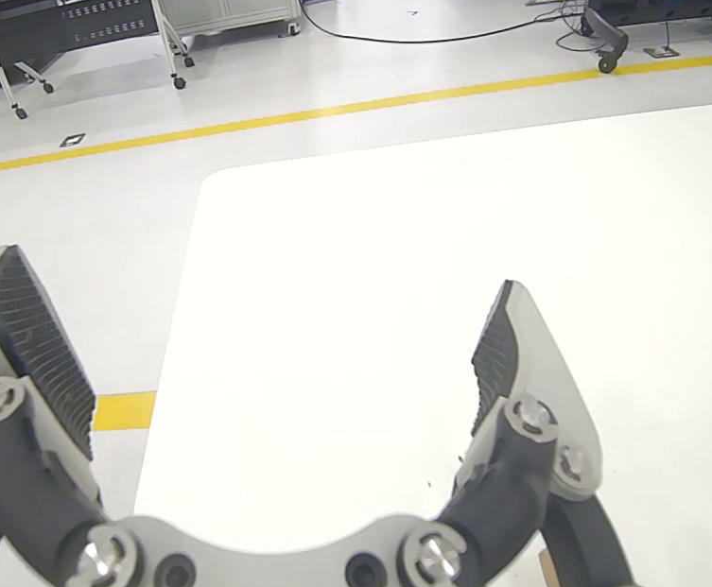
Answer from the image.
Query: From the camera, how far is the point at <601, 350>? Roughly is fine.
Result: Maybe 0.3 metres.
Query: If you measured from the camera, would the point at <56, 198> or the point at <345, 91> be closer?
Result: It's the point at <56, 198>.
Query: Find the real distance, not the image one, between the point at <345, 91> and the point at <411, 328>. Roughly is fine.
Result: The distance is about 2.2 metres.
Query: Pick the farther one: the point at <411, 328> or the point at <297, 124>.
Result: The point at <297, 124> lies farther out.
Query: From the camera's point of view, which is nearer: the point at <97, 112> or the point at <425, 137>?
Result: The closer one is the point at <425, 137>.
